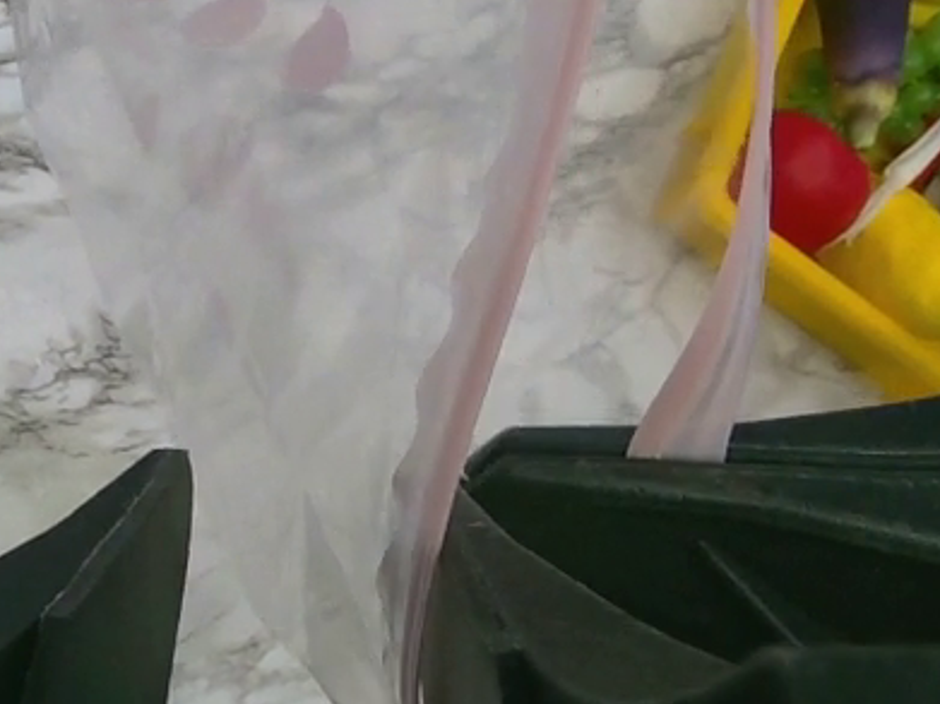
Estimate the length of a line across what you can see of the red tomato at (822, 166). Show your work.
Physical size ≈ 6.0 cm
Endpoints: (822, 123), (822, 246)
Size in the image = 246 - 123 = 123 px
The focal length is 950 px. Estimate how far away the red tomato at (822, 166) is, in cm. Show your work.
Depth = focal length * physical size / size in the image = 950 * 6.0 / 123 = 46.3 cm
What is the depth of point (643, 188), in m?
0.513
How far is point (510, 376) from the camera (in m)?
0.478
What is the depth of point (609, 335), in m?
0.499
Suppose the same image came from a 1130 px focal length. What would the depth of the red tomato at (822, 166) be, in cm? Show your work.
Depth = focal length * physical size / size in the image = 1130 * 6.0 / 123 = 55.1 cm
